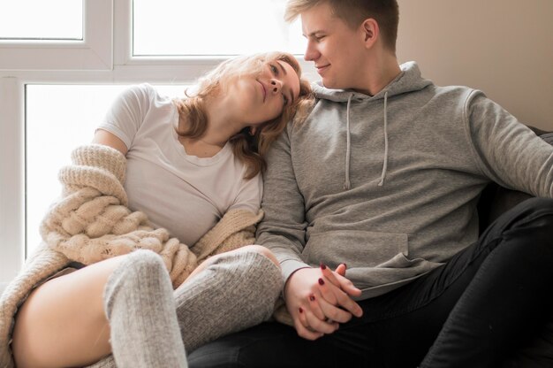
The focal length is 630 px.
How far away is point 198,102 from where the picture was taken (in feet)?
5.58

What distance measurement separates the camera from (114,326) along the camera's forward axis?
3.41ft

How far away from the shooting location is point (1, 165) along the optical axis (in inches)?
79.3

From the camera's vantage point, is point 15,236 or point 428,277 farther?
point 15,236

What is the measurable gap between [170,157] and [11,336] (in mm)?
600

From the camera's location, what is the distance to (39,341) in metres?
1.18

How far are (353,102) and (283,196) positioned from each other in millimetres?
319

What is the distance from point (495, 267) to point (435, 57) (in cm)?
89

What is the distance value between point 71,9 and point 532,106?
4.83 ft

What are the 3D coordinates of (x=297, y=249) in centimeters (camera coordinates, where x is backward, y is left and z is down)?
(-158, -5, 16)

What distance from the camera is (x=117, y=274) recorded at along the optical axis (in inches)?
42.5

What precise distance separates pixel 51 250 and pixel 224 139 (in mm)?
552

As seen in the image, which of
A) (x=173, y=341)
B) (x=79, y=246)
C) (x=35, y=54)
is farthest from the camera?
(x=35, y=54)

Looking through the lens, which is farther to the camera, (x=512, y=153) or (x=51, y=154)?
(x=51, y=154)

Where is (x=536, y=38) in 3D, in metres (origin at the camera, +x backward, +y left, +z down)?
(-1.88, -0.77, -0.43)

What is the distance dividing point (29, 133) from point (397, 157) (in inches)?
48.5

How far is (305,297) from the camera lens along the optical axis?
4.31 feet

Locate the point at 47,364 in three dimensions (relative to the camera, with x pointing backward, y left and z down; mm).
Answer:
(-1182, 427, 336)

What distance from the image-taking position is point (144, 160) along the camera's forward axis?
159 cm

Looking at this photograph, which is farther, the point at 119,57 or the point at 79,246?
the point at 119,57

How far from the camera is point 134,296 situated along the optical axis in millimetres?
1018

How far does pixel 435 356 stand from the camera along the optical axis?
1.18 m

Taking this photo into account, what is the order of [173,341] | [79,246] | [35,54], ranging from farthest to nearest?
[35,54] > [79,246] > [173,341]
